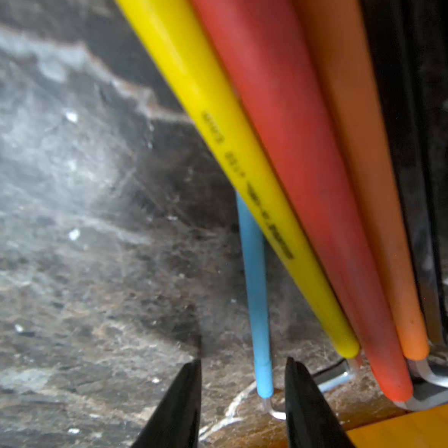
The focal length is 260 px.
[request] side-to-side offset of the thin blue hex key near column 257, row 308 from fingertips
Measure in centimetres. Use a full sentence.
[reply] Measured left/right from the fingertips, the thin blue hex key near column 257, row 308 sits 0.5 centimeters right.
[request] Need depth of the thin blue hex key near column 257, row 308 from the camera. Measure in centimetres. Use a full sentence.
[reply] The camera's distance to the thin blue hex key near column 257, row 308 comes out to 8.6 centimeters.
